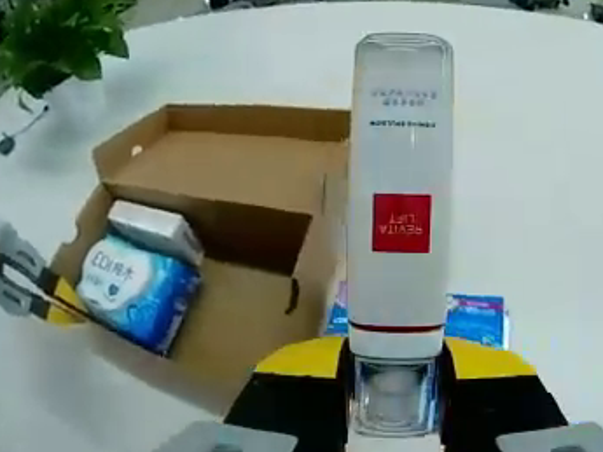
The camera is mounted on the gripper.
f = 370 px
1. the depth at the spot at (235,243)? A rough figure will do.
39 cm
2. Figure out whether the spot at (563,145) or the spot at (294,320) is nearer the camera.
the spot at (294,320)
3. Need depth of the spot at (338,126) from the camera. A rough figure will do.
42 cm
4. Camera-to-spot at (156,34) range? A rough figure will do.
103 cm
